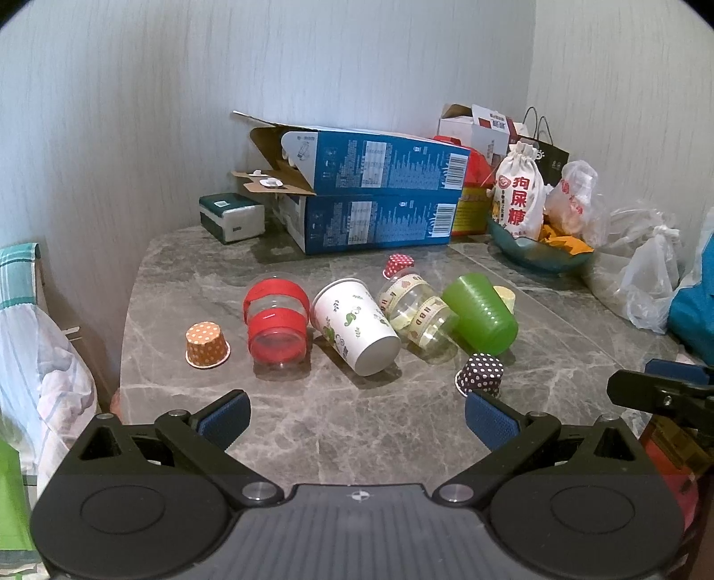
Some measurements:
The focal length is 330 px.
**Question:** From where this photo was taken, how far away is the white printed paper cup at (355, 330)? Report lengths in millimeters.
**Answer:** Looks like 303mm.

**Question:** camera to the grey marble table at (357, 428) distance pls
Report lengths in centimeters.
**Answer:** The grey marble table at (357, 428) sits about 27.1cm away.

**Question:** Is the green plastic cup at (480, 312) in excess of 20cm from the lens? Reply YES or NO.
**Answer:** YES.

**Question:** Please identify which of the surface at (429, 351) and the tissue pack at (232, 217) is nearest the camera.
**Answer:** That's the surface at (429, 351).

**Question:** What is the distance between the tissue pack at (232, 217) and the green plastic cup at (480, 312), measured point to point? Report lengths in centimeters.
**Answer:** ~44.4cm

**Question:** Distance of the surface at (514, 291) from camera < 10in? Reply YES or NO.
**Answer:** NO.

